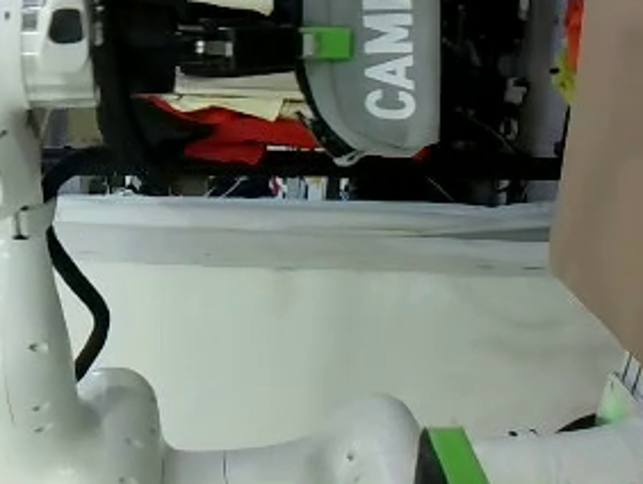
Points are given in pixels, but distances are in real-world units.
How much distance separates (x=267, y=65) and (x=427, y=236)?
5.481 feet

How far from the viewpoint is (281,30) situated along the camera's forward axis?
54.3 centimetres

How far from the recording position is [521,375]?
2.15 meters

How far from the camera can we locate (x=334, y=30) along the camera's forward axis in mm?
576

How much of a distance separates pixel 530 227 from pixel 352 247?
58.8cm

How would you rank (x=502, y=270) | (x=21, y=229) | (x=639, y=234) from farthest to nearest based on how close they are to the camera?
1. (x=502, y=270)
2. (x=639, y=234)
3. (x=21, y=229)

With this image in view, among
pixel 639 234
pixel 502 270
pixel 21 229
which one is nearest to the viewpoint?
pixel 21 229

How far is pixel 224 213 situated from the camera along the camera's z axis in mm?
2214

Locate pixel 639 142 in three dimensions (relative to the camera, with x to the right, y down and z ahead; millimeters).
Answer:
(334, -100, 817)

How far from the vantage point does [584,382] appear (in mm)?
2198

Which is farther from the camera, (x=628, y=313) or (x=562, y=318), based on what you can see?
(x=562, y=318)

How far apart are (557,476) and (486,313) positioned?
115.2 cm

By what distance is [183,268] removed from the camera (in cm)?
187.7

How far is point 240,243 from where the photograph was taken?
6.633ft

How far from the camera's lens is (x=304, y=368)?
2.02 meters

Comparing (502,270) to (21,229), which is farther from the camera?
(502,270)

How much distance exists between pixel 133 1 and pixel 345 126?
177 mm

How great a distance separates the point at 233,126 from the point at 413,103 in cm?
148.9

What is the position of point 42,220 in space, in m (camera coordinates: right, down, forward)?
(-0.213, -0.016, 0.608)

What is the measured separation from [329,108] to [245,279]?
134.3 cm

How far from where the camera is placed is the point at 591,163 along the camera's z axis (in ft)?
3.01

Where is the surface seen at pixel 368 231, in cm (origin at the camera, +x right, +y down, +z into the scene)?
(12.4, -2.6, 216.7)
